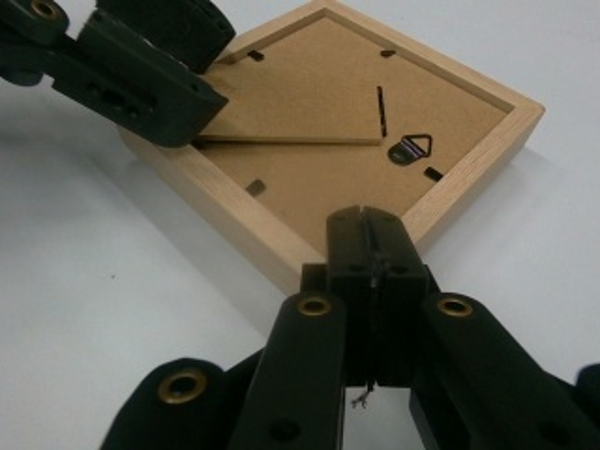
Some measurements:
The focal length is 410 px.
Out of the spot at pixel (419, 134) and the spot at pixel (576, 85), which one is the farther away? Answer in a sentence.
My answer is the spot at pixel (576, 85).
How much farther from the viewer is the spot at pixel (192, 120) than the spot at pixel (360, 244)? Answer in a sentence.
The spot at pixel (192, 120) is farther by 37 millimetres.
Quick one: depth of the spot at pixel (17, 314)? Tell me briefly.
Approximately 138 millimetres.
